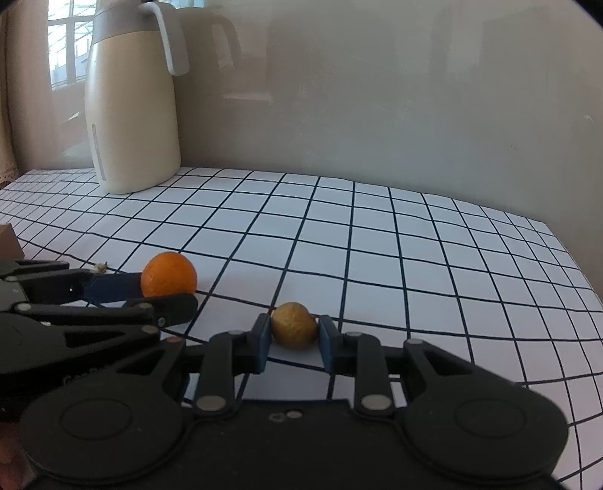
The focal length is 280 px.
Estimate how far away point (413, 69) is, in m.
0.27
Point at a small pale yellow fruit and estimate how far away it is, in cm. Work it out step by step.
Pixel: (294, 325)
Endpoints: (294, 302), (294, 348)
Span in the image = 348 − 302 = 46 px
Actual span ≈ 2.4 cm
Depth = focal length × actual span / span in the image = 280 × 2.4 / 46 = 14.6 cm
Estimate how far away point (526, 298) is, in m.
0.20
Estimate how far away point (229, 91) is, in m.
0.33
